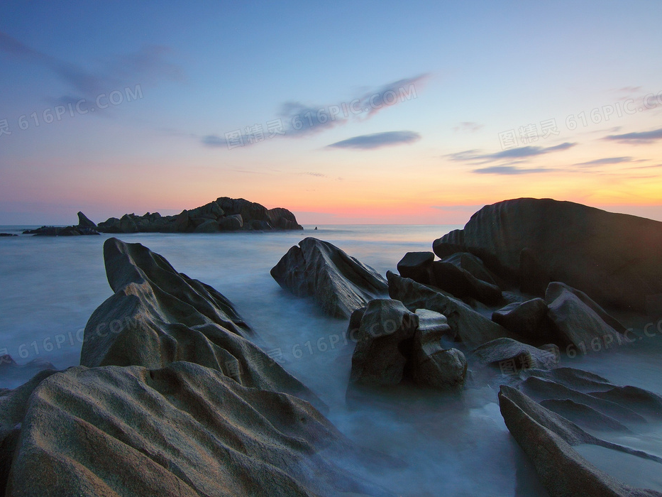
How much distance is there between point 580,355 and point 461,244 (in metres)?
4.33

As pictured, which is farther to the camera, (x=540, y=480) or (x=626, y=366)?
(x=626, y=366)

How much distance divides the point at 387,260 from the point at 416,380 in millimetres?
10888

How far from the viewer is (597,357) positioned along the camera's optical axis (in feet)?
15.1

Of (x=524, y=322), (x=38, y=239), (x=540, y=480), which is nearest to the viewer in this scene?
(x=540, y=480)

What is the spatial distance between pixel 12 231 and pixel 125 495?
6070 cm

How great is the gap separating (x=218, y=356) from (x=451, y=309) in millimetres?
3045

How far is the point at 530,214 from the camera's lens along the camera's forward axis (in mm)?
7245

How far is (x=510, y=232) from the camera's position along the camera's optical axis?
749 centimetres

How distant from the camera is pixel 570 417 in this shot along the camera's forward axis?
10.0ft

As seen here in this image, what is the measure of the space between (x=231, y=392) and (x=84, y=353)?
5.49 ft

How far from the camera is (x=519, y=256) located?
7.26 m

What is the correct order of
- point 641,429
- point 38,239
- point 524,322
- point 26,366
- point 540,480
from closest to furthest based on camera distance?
point 540,480 < point 641,429 < point 26,366 < point 524,322 < point 38,239

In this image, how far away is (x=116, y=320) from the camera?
133 inches

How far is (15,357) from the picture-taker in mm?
4476

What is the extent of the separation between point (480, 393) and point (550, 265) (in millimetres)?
4237

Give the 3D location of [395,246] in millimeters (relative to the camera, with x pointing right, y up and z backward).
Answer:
(3529, 89, -21986)

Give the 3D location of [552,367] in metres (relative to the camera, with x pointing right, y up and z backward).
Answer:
(2.19, -1.18, -4.03)

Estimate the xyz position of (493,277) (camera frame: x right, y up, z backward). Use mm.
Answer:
(3068, -563, -7648)

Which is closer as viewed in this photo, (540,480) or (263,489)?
(263,489)

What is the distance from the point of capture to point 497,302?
669 centimetres

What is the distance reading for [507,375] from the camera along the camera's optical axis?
384 cm

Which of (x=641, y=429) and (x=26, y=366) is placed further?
(x=26, y=366)
